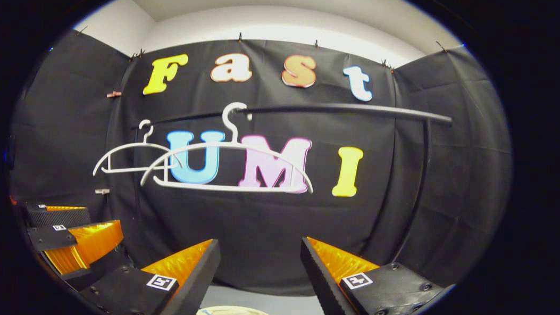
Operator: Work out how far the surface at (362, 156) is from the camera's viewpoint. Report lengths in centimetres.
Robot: 90.8 centimetres.
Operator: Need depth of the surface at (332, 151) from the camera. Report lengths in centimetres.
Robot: 88.1 centimetres.
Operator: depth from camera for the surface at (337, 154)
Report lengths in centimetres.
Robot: 88.5 centimetres.
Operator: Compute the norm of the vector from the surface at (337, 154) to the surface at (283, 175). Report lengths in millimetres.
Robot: 323 millimetres.
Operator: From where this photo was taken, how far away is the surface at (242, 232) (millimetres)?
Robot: 827 millimetres.
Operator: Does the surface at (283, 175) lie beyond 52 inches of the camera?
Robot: No.
